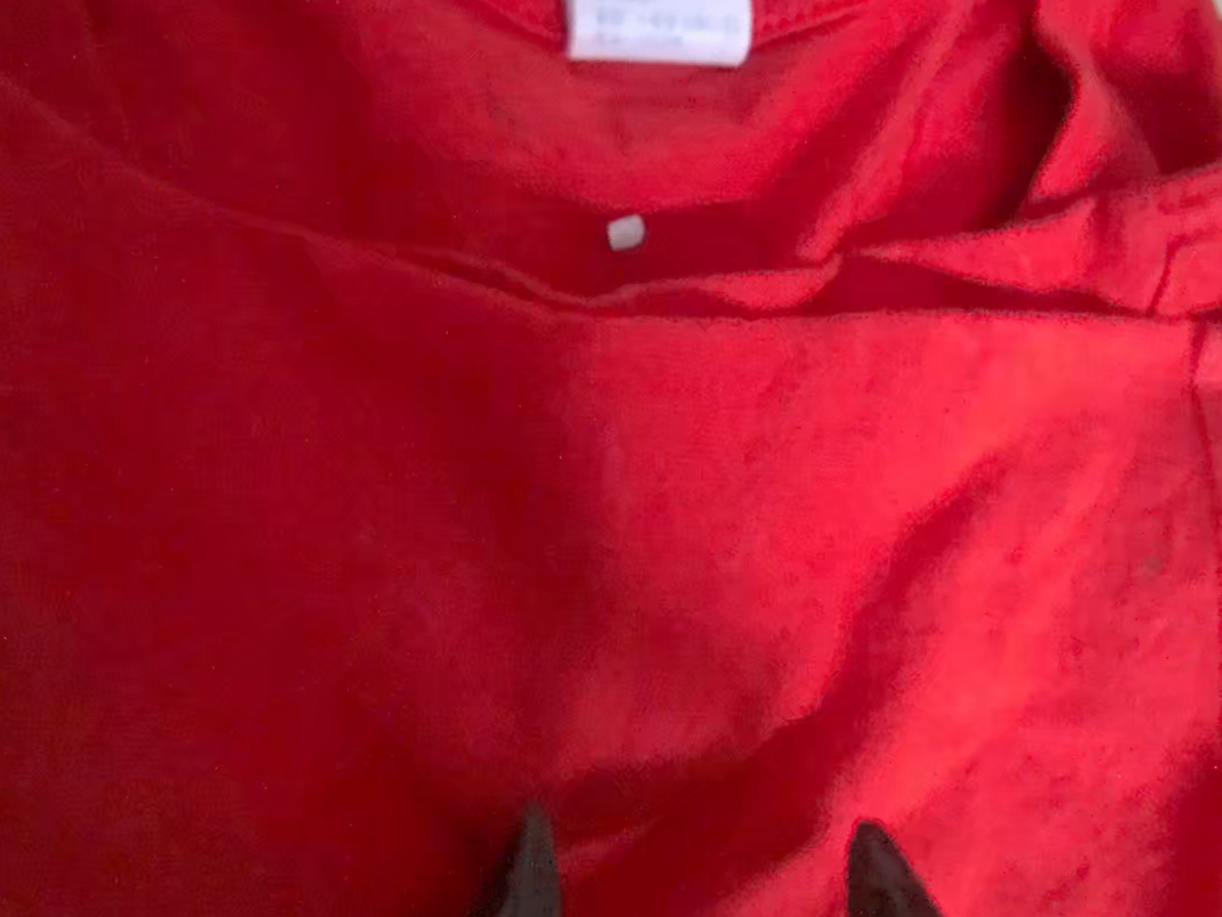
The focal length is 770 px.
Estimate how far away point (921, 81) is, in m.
0.127
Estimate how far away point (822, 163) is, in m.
0.121
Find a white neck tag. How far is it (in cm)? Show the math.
Position in the image: (658, 10)
Edge pixels: (564, 6), (753, 15)
Span in pixels = √((753 - 564)² + (15 - 6)²) = 189 px
True span ≈ 2.8 cm
Distance from the camera = focal length · true span / span in pixels = 770 · 2.8 / 189 = 11.4 cm
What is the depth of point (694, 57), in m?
0.113
